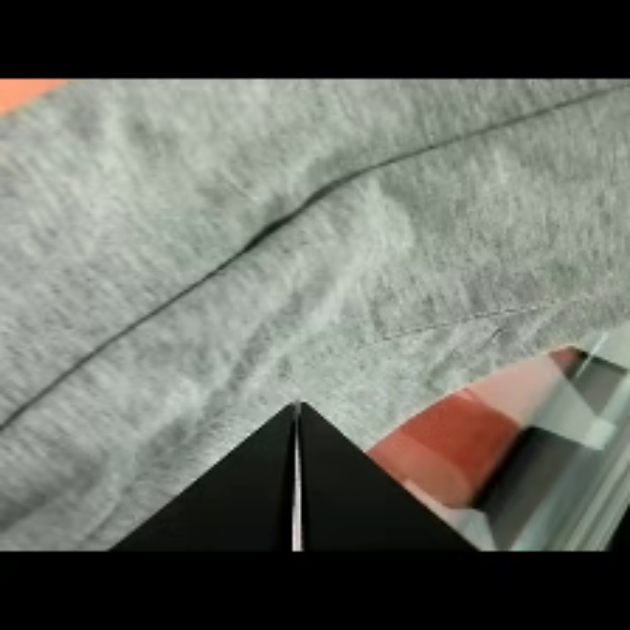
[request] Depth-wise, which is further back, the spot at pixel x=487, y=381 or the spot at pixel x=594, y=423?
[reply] the spot at pixel x=594, y=423
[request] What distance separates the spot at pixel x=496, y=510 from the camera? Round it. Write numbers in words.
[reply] forty-two centimetres
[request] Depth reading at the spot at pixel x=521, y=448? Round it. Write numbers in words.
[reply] forty-two centimetres
